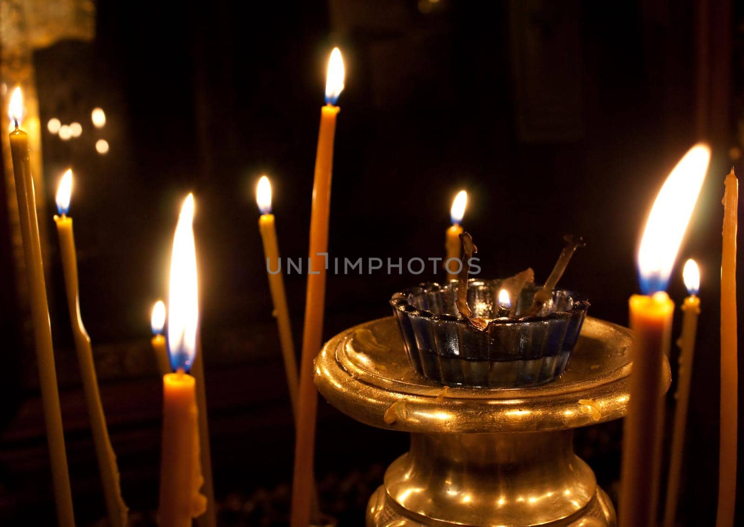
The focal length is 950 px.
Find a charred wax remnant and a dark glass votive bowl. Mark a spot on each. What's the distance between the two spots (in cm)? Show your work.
Charred wax remnant: pixel (464, 275), depth ≈ 39.7 cm
Dark glass votive bowl: pixel (491, 344), depth ≈ 37.6 cm
Gap across the image ≈ 2.8 cm
Depth gap = 39.7 - 37.6 = 2.1 cm
Distance = √(gap across the image² + depth gap²) = √(2.8² + 2.1²) = 3.5 cm
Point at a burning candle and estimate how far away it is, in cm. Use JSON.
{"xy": [276, 287], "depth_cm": 47.3}
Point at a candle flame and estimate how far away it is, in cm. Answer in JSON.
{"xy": [183, 292], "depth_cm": 30.4}
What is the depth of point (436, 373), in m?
0.393
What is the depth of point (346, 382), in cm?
37.7
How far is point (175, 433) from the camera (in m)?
0.279
